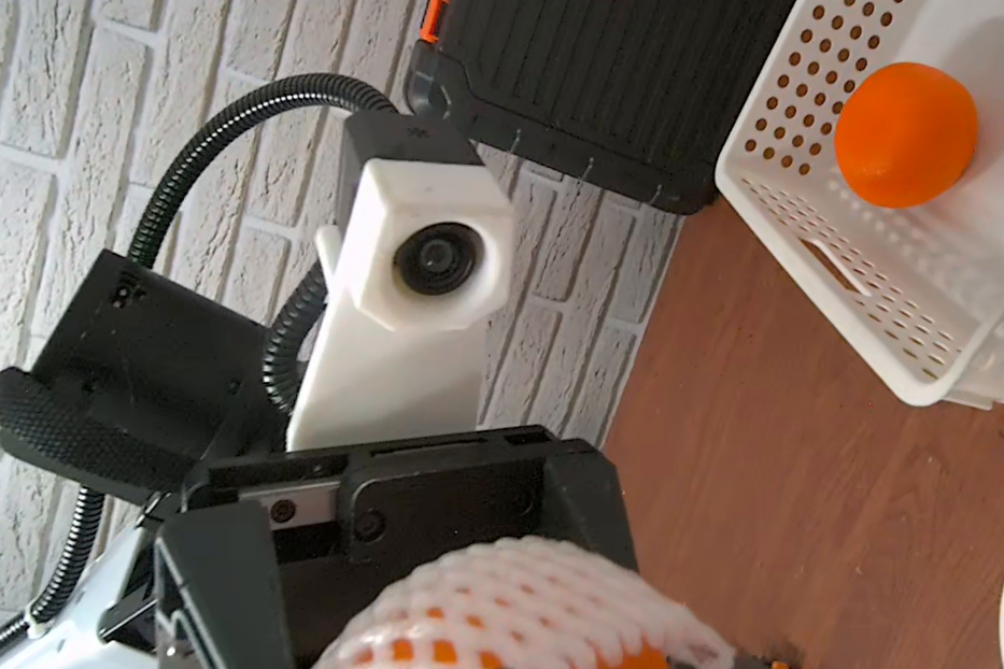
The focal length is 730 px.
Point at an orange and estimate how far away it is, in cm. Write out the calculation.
Position in the image: (907, 124)
Endpoints: (857, 88), (952, 183)
Span in pixels = √((952 − 857)² + (183 − 88)²) = 134 px
Actual span ≈ 7.1 cm
Depth = focal length × actual span ÷ span in pixels = 730 × 7.1 ÷ 134 = 38.7 cm
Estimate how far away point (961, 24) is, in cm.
43.5
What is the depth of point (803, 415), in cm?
48.3
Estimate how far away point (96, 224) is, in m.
0.620
